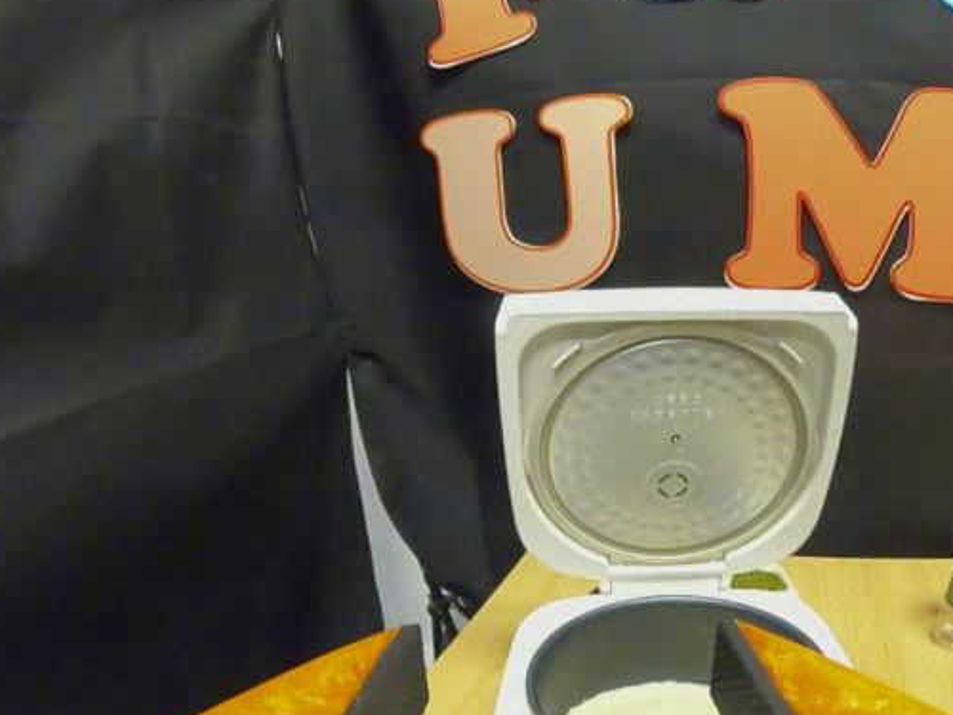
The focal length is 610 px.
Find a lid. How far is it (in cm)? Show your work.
Location: (669, 386)
Edges: (505, 436), (840, 430)
Size in the image = sqrt((840 - 505)^2 + (436 - 430)^2) = 335 px
Actual size ≈ 23.8 cm
Distance = focal length * actual size / size in the image = 610 * 23.8 / 335 = 43.3 cm
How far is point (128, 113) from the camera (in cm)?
57.3
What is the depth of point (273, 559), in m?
0.85
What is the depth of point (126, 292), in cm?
60.2
